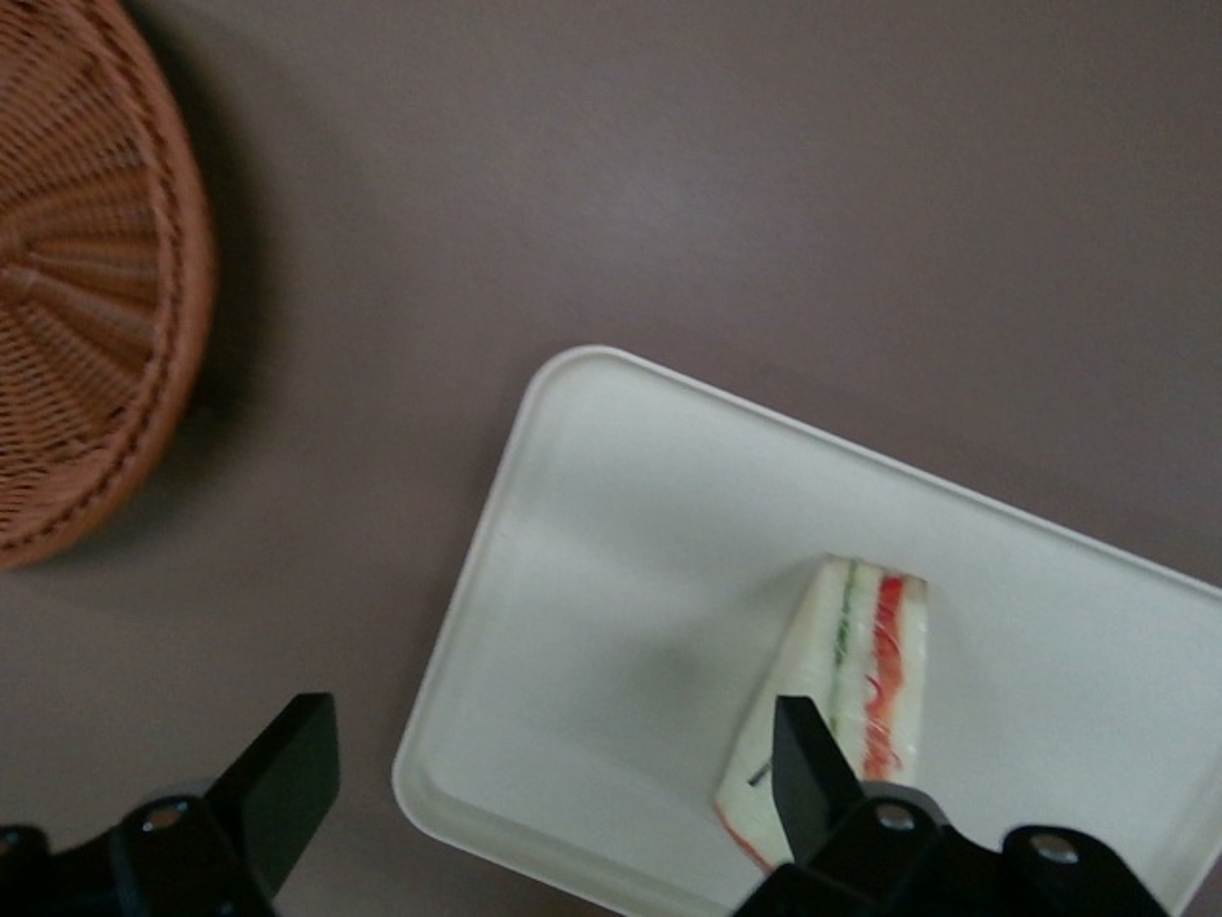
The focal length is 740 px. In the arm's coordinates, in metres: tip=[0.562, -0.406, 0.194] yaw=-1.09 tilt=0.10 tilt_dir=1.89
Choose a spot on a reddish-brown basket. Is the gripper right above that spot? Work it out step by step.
Reddish-brown basket: at (79, 287)
Where the gripper would land: (626, 519)
Error right in the image ≈ -0.251 m
Error up in the image ≈ 0.111 m
Image right, in the arm's axes = (cos(yaw), sin(yaw)) = (cos(-1.09), sin(-1.09)) = (0.462, -0.887)
Image up, in the arm's axes = (-sin(yaw), cos(yaw)) = (0.887, 0.462)
Move = error right × image right + error up × image up = -0.251 × (0.462, -0.887) + 0.111 × (0.887, 0.462) = (-0.018, 0.274) m
Target = tip + move = (0.562, -0.406) + (-0.018, 0.274) = (0.544, -0.132) m
Length of the move = √((-0.018)² + 0.274²) = 0.275 m
Lined up (within 0.02 m)? 0.275 ≥ 0.02, so no
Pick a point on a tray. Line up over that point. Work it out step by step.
Tray: at (631, 612)
Where the gripper would land: (626, 519)
Error right in the image ≈ 0.001 m
Error up in the image ≈ -0.046 m
Image right, in the arm's axes = (cos(yaw), sin(yaw)) = (cos(-1.09), sin(-1.09)) = (0.462, -0.887)
Image up, in the arm's axes = (-sin(yaw), cos(yaw)) = (0.887, 0.462)
Move = error right × image right + error up × image up = 0.001 × (0.462, -0.887) + (-0.046) × (0.887, 0.462) = (-0.040, -0.022) m
Target = tip + move = (0.562, -0.406) + (-0.040, -0.022) = (0.522, -0.428) m
Length of the move = √((-0.040)² + (-0.022)²) = 0.046 m
Already lined up (within 0.02 m)? 0.046 ≥ 0.02, so no
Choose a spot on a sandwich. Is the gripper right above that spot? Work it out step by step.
Sandwich: at (850, 669)
Where the gripper would land: (626, 519)
Error right in the image ≈ 0.097 m
Error up in the image ≈ -0.056 m
Image right, in the arm's axes = (cos(yaw), sin(yaw)) = (cos(-1.09), sin(-1.09)) = (0.462, -0.887)
Image up, in the arm's axes = (-sin(yaw), cos(yaw)) = (0.887, 0.462)
Move = error right × image right + error up × image up = 0.097 × (0.462, -0.887) + (-0.056) × (0.887, 0.462) = (-0.005, -0.112) m
Target = tip + move = (0.562, -0.406) + (-0.005, -0.112) = (0.557, -0.518) m
Length of the move = √((-0.005)² + (-0.112)²) = 0.112 m
Lined up (within 0.02 m)? 0.112 ≥ 0.02, so no
